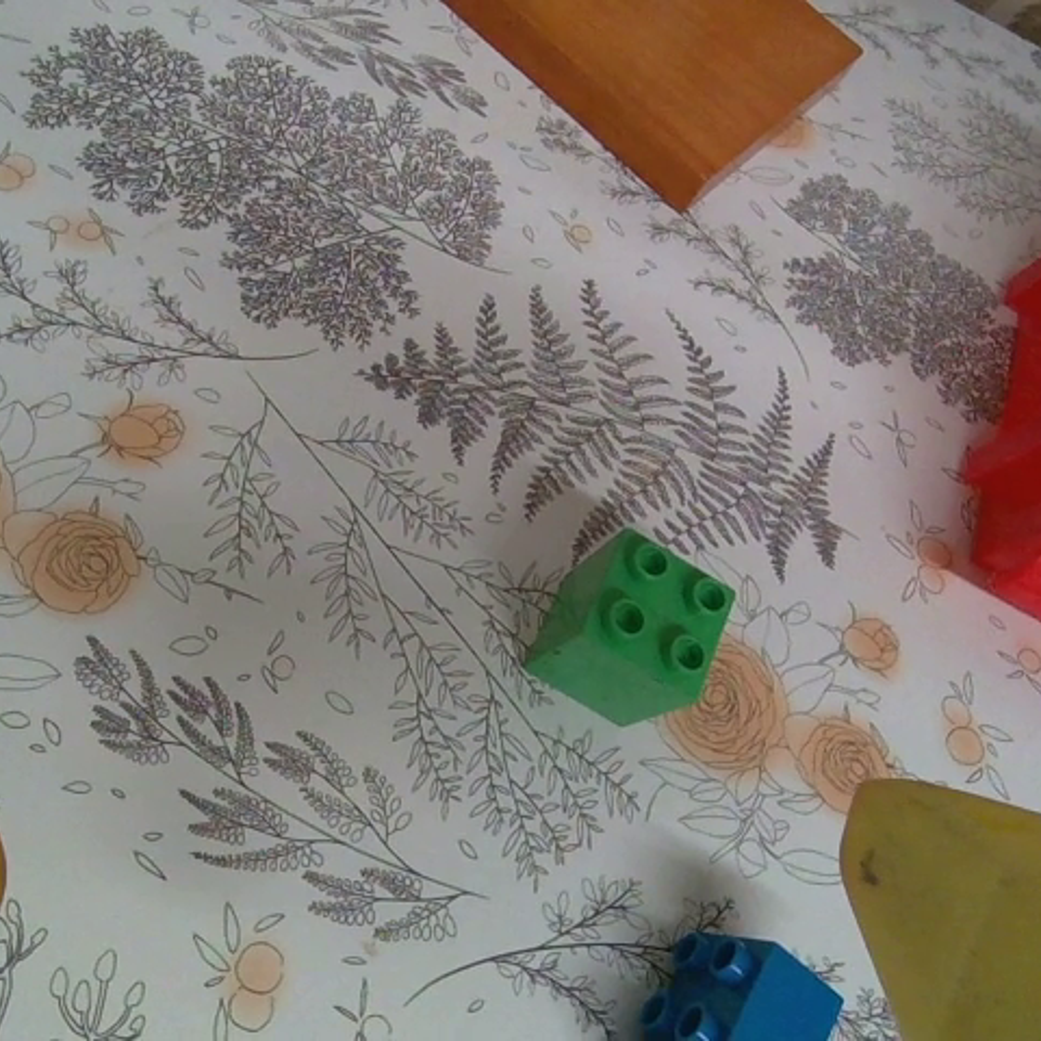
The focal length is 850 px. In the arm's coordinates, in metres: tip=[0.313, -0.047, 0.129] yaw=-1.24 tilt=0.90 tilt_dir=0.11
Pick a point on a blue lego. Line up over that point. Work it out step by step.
Blue lego: pixel (736, 987)
Going straight down, the gripper lands at: (289, 866)
Offset right in the image ≈ 0.095 m
Offset up in the image ≈ -0.026 m
Image right, in the arm's axes = (cos(yaw), sin(yaw)) = (cos(-1.24), sin(-1.24)) = (0.325, -0.946)
Image up, in the arm's axes = (-sin(yaw), cos(yaw)) = (0.946, 0.325)
Move = offset right × image right + offset up × image up = 0.095 × (0.325, -0.946) + (-0.026) × (0.946, 0.325) = (0.006, -0.098) m
New position = tip + move = (0.313, -0.047) + (0.006, -0.098) = (0.319, -0.145) m
Distance to move = √(0.006² + (-0.098)²) = 0.098 m
Already lined up (within 0.02 m)? 0.098 ≥ 0.02, so no
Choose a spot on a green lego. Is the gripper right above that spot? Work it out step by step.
Green lego: pixel (630, 634)
Going straight down, the gripper lands at: (289, 866)
Offset right in the image ≈ 0.069 m
Offset up in the image ≈ 0.046 m
Image right, in the arm's axes = (cos(yaw), sin(yaw)) = (cos(-1.24), sin(-1.24)) = (0.325, -0.946)
Image up, in the arm's axes = (-sin(yaw), cos(yaw)) = (0.946, 0.325)
Move = offset right × image right + offset up × image up = 0.069 × (0.325, -0.946) + 0.046 × (0.946, 0.325) = (0.066, -0.050) m
New position = tip + move = (0.313, -0.047) + (0.066, -0.050) = (0.379, -0.097) m
Distance to move = √(0.066² + (-0.050)²) = 0.083 m
Lined up (within 0.02 m)? 0.083 ≥ 0.02, so no
